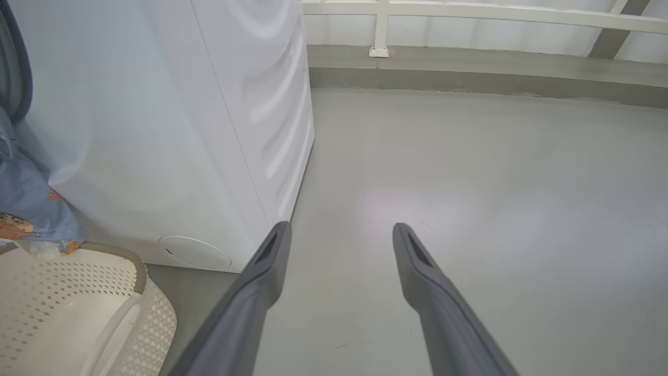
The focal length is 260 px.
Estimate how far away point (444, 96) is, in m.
0.836
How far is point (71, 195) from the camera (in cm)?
30.2
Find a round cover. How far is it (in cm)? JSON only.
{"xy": [194, 252], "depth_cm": 37.9}
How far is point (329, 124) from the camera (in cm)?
74.6
